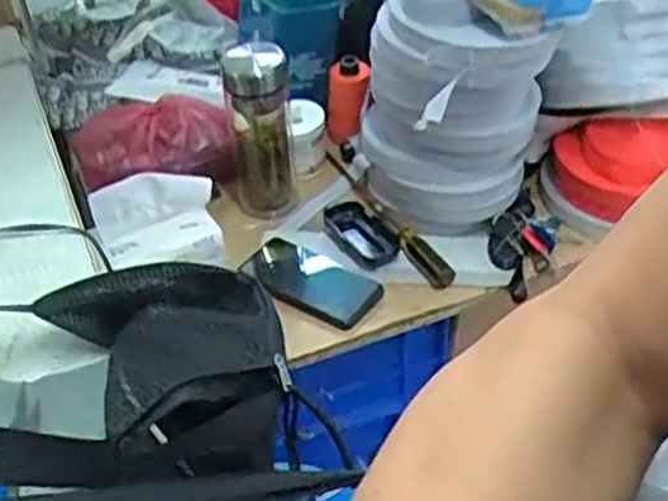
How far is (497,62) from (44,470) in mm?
662

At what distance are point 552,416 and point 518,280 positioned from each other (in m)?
0.68

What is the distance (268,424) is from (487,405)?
0.719ft

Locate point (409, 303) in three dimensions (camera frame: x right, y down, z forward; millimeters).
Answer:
(83, 58, 932)

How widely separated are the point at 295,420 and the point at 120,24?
43.14 inches

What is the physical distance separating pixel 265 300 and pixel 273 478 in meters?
0.16

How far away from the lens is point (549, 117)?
1.04 meters

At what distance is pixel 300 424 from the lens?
0.49m

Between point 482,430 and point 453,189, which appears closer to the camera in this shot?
point 482,430

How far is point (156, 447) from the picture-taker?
1.397 feet

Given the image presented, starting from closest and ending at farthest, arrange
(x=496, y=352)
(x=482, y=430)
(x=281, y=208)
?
(x=482, y=430)
(x=496, y=352)
(x=281, y=208)

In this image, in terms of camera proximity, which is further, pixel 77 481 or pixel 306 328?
pixel 306 328

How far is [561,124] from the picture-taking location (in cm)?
105.7

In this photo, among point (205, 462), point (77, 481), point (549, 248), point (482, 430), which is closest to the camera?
point (482, 430)

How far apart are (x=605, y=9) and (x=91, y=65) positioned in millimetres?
799

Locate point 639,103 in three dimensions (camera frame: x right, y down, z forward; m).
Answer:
(0.360, -0.174, 1.010)

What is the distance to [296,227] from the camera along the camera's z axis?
1051 millimetres

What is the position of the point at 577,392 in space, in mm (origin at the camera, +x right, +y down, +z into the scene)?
(84, 49, 294)

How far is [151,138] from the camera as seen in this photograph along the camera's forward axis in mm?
1061

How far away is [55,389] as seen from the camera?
20.87 inches

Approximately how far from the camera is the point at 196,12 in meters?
1.31

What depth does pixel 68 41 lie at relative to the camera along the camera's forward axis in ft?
4.51
